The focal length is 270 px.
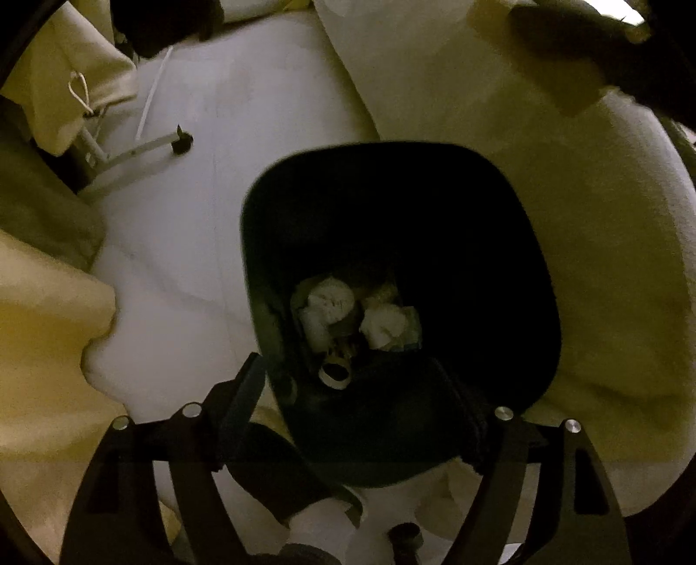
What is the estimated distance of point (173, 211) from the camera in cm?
40.9

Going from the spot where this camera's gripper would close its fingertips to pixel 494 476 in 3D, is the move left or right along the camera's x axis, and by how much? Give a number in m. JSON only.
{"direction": "right", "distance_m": 0.038}

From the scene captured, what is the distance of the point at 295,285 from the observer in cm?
38.1

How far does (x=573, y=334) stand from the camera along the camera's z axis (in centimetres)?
14.7

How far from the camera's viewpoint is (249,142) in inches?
18.23

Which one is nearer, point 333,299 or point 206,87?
point 333,299

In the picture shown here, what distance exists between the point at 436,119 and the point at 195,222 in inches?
16.21

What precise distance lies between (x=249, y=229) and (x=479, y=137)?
22.1 cm

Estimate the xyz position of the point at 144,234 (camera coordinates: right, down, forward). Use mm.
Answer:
(-378, -98, 390)

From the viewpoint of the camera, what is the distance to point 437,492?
388 mm

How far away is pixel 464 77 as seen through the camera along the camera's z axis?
7.55 inches

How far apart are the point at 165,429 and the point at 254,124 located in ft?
1.933

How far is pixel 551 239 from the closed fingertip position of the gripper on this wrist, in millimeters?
178

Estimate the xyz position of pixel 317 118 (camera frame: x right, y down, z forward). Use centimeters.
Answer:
(-6.1, -37.0, 49.9)

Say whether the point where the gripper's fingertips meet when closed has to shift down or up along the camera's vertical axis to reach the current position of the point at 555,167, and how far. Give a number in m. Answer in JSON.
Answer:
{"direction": "up", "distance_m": 0.124}

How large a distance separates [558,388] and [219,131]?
683 mm

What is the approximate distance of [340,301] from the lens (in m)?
0.391

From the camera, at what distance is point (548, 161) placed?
0.143 meters

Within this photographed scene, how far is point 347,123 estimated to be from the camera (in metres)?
0.506

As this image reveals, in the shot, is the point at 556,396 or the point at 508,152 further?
the point at 508,152

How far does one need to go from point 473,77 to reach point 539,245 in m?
0.179

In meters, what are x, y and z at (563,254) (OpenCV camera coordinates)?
(0.165, -0.025, 0.152)

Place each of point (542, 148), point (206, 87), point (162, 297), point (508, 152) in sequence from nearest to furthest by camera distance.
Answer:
point (542, 148), point (508, 152), point (162, 297), point (206, 87)

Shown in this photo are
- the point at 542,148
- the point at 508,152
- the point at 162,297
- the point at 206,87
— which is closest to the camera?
the point at 542,148

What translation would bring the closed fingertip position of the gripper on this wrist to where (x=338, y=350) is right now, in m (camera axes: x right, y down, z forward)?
(-0.010, 0.057, 0.249)

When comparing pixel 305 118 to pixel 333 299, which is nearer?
pixel 333 299

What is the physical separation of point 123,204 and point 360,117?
1.809ft
